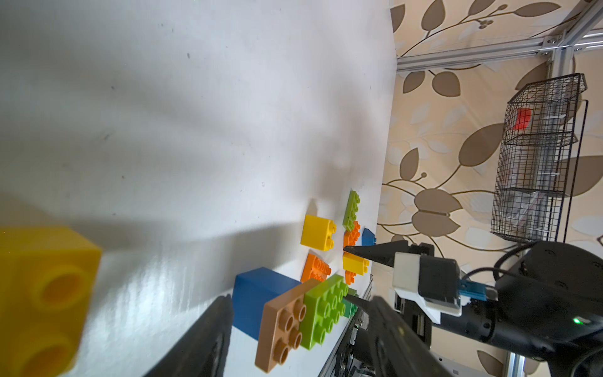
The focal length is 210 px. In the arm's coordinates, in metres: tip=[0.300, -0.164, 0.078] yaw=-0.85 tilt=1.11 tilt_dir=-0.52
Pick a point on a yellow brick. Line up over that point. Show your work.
Yellow brick: pixel (319, 228)
Spot straight below the gripper: (204, 270)
Error right in the image ≈ 0.124 m
Error up in the image ≈ -0.013 m (as if seen from straight overhead; perspective puts the point's pixel above the landing spot)
Image right, in the arm's axes = (cos(yaw), sin(yaw)) = (cos(-0.85), sin(-0.85)) = (0.660, -0.751)
Image up, in the arm's axes = (-sin(yaw), cos(yaw)) = (0.751, 0.660)
Move = error right * image right + error up * image up = 0.124 * (0.660, -0.751) + (-0.013) * (0.751, 0.660) = (0.072, -0.102) m
Goal = tip + move = (0.300, -0.164) + (0.072, -0.102) = (0.372, -0.266) m
Length of the move = sqrt(0.072^2 + (-0.102)^2) = 0.125 m
Lined up before moving (within 0.02 m)? 0.125 >= 0.02, so no
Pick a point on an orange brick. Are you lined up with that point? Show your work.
Orange brick: pixel (317, 270)
Spot straight below the gripper: (204, 270)
Error right in the image ≈ 0.143 m
Error up in the image ≈ -0.070 m
Image right, in the arm's axes = (cos(yaw), sin(yaw)) = (cos(-0.85), sin(-0.85)) = (0.660, -0.751)
Image up, in the arm's axes = (-sin(yaw), cos(yaw)) = (0.751, 0.660)
Move = error right * image right + error up * image up = 0.143 * (0.660, -0.751) + (-0.070) * (0.751, 0.660) = (0.042, -0.154) m
Goal = tip + move = (0.300, -0.164) + (0.042, -0.154) = (0.342, -0.318) m
Length of the move = sqrt(0.042^2 + (-0.154)^2) = 0.160 m
Lined up (within 0.02 m)? 0.160 >= 0.02, so no
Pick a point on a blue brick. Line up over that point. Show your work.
Blue brick: pixel (260, 284)
Spot straight below the gripper: (204, 270)
Error right in the image ≈ 0.028 m
Error up in the image ≈ -0.019 m
Image right, in the arm's axes = (cos(yaw), sin(yaw)) = (cos(-0.85), sin(-0.85)) = (0.660, -0.751)
Image up, in the arm's axes = (-sin(yaw), cos(yaw)) = (0.751, 0.660)
Move = error right * image right + error up * image up = 0.028 * (0.660, -0.751) + (-0.019) * (0.751, 0.660) = (0.004, -0.034) m
Goal = tip + move = (0.300, -0.164) + (0.004, -0.034) = (0.304, -0.198) m
Length of the move = sqrt(0.004^2 + (-0.034)^2) = 0.034 m
Lined up before moving (within 0.02 m)? 0.034 >= 0.02, so no
